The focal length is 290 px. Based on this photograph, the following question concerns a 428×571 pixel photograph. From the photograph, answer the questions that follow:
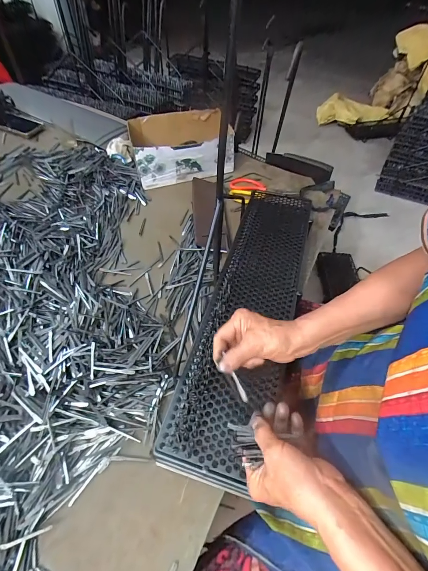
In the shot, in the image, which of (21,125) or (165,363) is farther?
(21,125)

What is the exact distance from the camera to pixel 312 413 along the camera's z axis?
503mm

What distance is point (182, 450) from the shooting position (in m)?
0.37

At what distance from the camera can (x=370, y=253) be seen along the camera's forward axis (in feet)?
4.12

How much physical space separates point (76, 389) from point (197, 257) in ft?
1.11

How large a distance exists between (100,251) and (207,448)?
48.4cm

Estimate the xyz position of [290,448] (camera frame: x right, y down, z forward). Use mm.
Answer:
(79, 166, 297)

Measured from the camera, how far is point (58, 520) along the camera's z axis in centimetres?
36.9

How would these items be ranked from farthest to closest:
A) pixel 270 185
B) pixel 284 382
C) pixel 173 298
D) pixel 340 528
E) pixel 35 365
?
pixel 270 185 → pixel 173 298 → pixel 284 382 → pixel 35 365 → pixel 340 528

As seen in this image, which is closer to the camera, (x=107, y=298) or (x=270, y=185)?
(x=107, y=298)

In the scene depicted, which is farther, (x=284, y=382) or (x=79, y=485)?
(x=284, y=382)

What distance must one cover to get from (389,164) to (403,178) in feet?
0.32

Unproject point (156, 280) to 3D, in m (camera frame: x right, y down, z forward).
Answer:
(-0.123, -0.011, 0.626)

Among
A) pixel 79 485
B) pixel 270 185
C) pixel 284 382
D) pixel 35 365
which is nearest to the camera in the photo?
pixel 79 485

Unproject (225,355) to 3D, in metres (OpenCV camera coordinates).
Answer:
(0.015, 0.090, 0.375)

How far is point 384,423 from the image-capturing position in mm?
269

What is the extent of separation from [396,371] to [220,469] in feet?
0.76

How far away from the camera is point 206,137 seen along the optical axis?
978 mm

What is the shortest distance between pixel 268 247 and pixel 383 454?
0.40 meters

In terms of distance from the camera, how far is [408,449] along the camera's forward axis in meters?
0.23

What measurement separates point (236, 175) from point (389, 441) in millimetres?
762

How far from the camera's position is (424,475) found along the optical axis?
214mm

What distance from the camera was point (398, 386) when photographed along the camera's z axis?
260 mm
